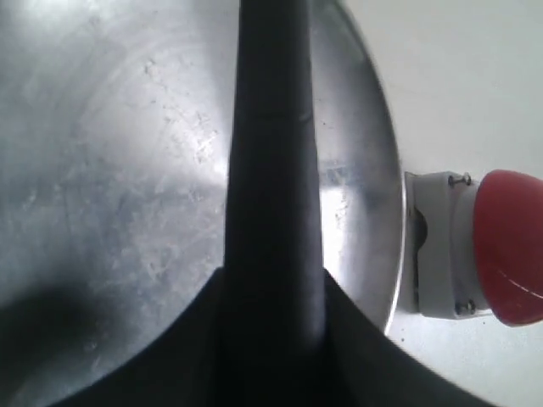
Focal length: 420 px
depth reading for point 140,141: 5 in.
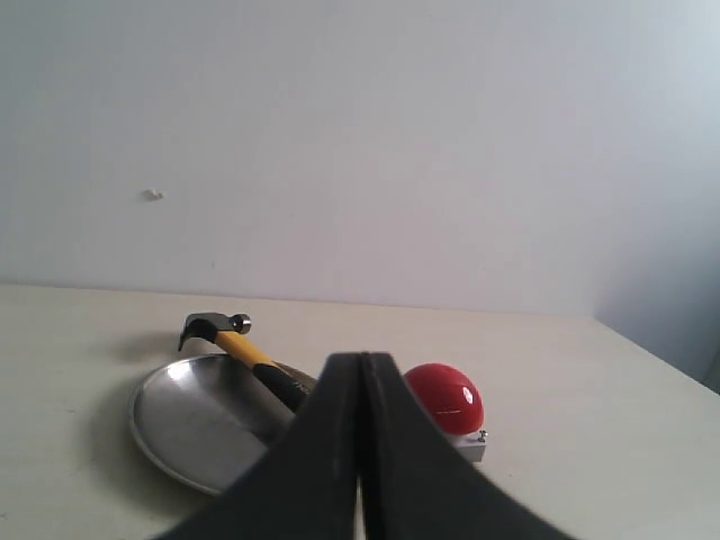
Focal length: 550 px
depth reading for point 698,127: 39 in.
